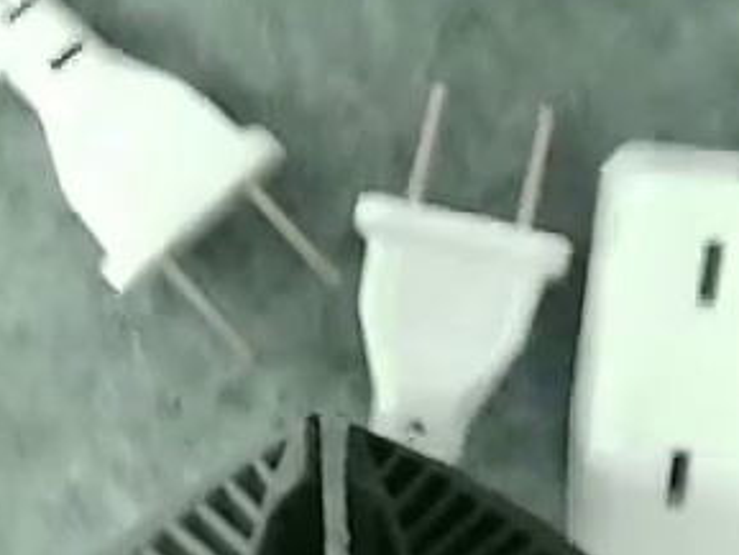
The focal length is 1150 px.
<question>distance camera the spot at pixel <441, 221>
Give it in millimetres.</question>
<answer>131 millimetres.</answer>
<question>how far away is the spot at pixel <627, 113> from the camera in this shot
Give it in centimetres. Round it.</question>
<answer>14 centimetres.</answer>
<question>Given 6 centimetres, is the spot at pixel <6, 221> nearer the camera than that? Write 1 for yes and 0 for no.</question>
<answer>0</answer>
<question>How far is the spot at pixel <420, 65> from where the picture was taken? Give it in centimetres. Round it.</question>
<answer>14 centimetres.</answer>
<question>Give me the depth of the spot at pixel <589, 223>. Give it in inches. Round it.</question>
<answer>5 inches.</answer>
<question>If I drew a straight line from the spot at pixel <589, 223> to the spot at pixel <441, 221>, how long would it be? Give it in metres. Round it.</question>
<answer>0.02 metres.</answer>
